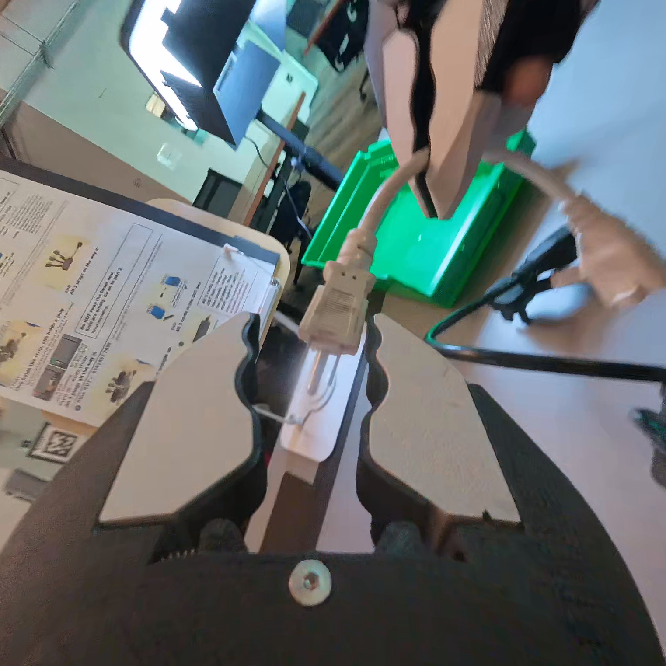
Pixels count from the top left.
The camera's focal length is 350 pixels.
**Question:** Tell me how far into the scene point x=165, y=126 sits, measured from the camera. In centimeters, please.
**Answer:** 456.4 cm

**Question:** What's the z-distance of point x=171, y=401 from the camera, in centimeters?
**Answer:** 8.3 cm

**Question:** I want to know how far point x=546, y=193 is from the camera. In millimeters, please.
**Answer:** 394 mm

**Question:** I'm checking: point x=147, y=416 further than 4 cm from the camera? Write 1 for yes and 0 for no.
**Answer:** 1

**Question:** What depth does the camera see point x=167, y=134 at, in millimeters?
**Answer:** 4577 mm

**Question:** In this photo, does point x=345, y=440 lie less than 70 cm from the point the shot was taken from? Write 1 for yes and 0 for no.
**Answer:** 1

